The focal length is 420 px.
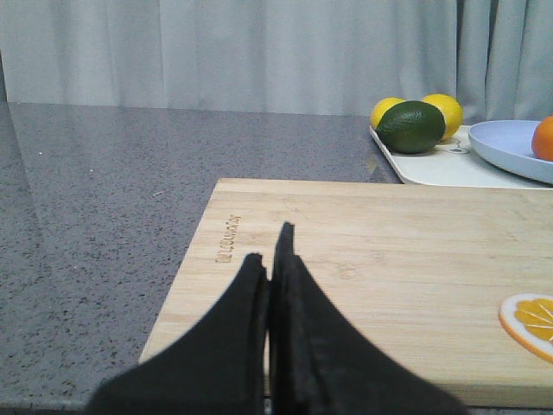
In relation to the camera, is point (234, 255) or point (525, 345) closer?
point (525, 345)

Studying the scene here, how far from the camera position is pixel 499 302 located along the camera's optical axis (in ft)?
0.790

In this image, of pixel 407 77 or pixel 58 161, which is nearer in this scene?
pixel 58 161

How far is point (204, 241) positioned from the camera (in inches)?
11.58

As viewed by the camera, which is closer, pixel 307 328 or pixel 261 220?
pixel 307 328

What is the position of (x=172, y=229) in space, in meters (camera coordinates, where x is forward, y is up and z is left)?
(0.345, -0.034, 0.085)

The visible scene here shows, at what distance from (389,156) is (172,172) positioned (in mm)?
251

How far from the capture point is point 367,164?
516 mm

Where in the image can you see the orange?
(544, 139)

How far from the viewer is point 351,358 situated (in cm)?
6.9

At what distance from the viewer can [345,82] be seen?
29.76 inches

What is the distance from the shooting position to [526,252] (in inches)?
11.61

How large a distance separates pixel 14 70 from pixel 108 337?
703 mm

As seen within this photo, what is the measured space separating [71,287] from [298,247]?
0.148 metres

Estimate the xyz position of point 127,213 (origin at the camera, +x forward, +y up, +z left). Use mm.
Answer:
(369, -22, 130)

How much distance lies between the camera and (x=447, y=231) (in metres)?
0.321

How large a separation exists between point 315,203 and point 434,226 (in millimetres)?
95

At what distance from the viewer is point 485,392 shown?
18.8cm
